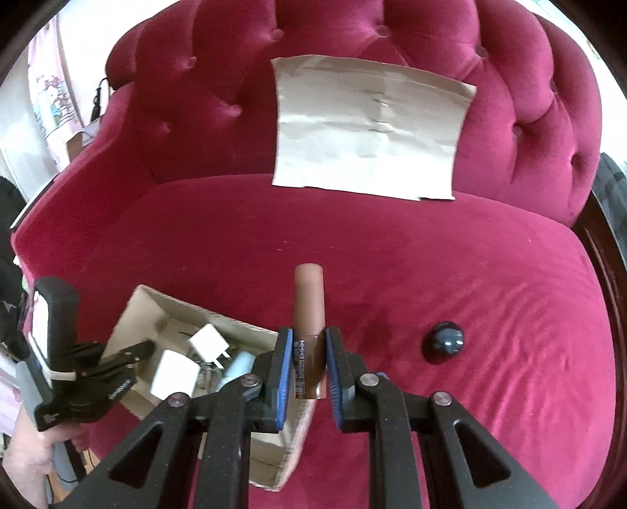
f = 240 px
Tell me how far into the scene the brown tube located at <310, 309> sits, measured from the camera.
Options: 12.3 cm | 6.8 cm
=> 12.3 cm
Where along the depth axis is the dark ball located at <445, 342>, counting from the camera?
Options: 18.8 cm | 11.9 cm
=> 18.8 cm
how far away is point <322, 295> from the camera in this shot
Options: 23.7 cm | 13.1 cm
=> 13.1 cm
Give me the depth of point <277, 259>.
Options: 21.0 cm | 10.0 cm | 14.5 cm | 30.4 cm
=> 30.4 cm
Pick the nearer of point <135, 403> and point <259, 378>.
Options: point <259, 378> | point <135, 403>
=> point <259, 378>
Find the distance between point <242, 314> and the camera.
Options: 54.1 cm | 26.4 cm
=> 26.4 cm
